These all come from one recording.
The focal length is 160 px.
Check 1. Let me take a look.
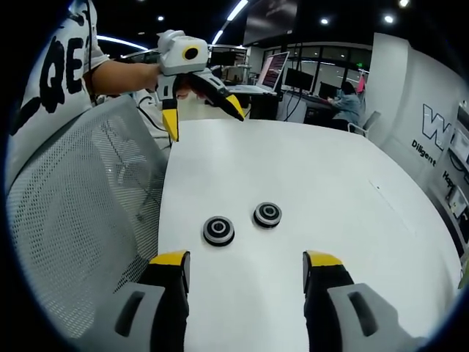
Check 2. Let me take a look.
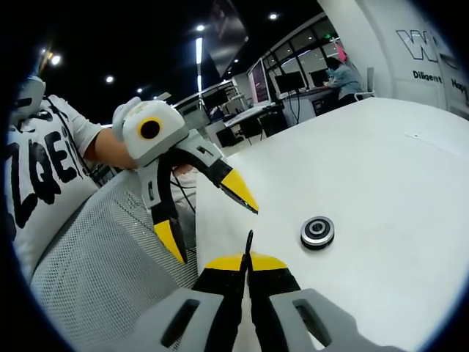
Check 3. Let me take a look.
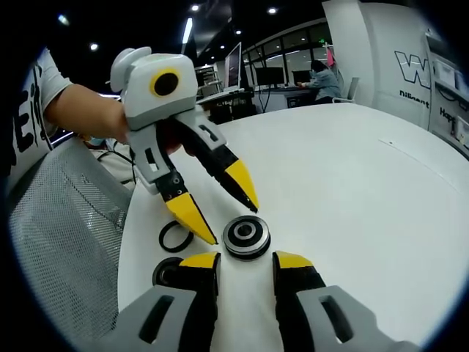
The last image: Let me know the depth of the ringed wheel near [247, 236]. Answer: about 12.5 cm
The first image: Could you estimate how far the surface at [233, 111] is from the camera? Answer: about 22.3 cm
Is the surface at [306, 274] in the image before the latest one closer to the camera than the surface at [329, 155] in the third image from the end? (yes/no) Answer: yes
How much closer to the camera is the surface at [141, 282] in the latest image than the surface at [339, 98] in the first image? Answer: 159.8 cm
